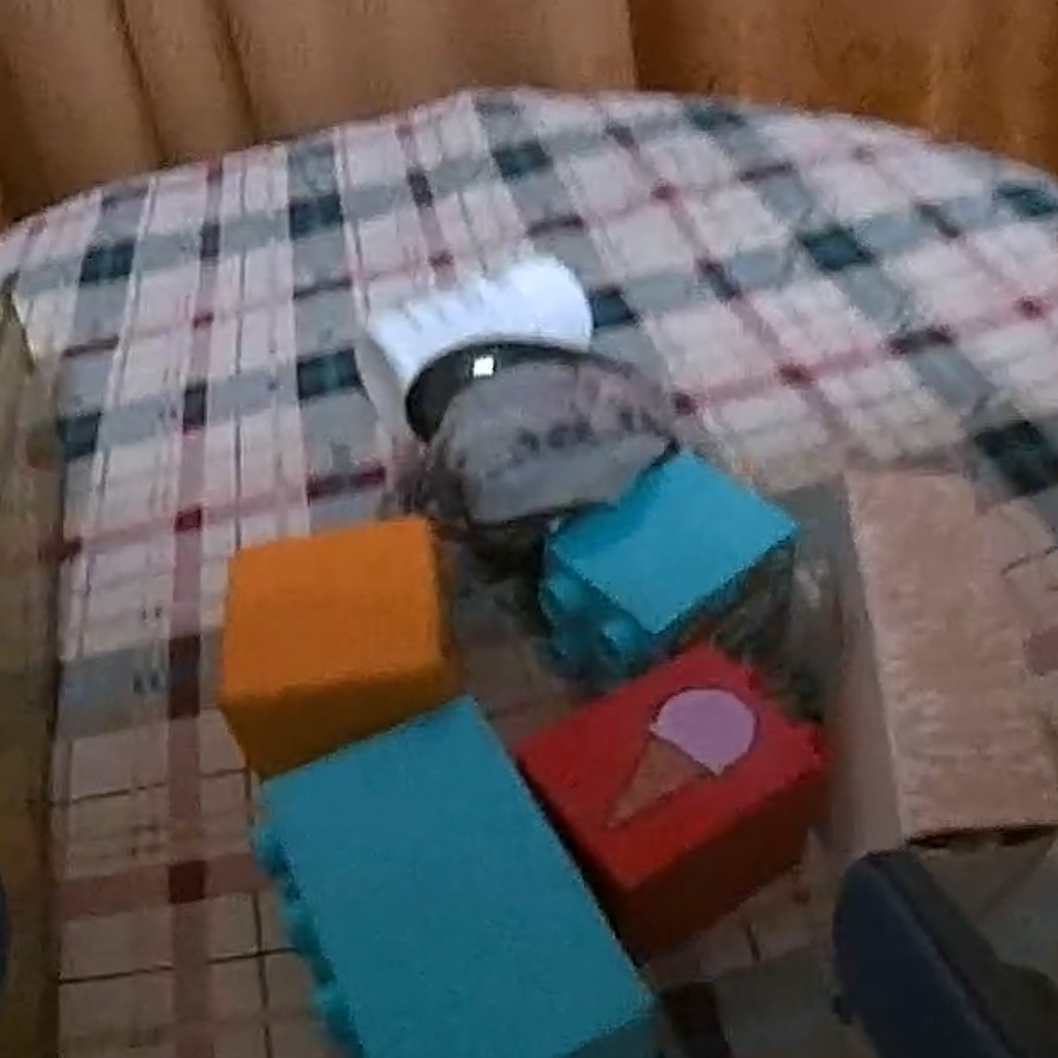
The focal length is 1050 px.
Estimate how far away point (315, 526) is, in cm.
25.8
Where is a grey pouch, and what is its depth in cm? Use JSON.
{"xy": [548, 442], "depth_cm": 19.4}
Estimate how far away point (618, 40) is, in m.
0.44
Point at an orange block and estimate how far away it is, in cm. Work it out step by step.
Pixel: (338, 641)
Edge pixels: (215, 669), (449, 623)
Apparent size = sqrt((449 - 215)^2 + (669 - 623)^2) = 238 px
Actual size: about 4.0 cm
Distance from the camera = focal length * actual size / apparent size = 1050 * 4.0 / 238 = 17.6 cm
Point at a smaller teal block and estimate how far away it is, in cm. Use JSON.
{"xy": [668, 564], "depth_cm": 18.5}
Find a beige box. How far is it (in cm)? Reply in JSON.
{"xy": [942, 685], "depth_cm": 14.3}
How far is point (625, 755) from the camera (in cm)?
15.8
